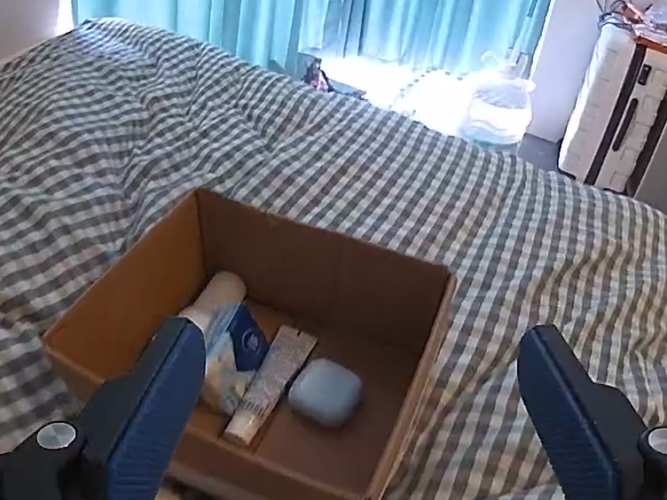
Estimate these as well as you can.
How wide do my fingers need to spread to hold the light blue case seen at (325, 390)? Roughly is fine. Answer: 49 millimeters
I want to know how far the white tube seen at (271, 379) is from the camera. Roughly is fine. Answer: 395 millimeters
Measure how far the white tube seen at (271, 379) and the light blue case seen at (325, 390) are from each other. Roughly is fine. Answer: 44 millimeters
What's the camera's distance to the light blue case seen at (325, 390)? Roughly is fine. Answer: 381 millimeters
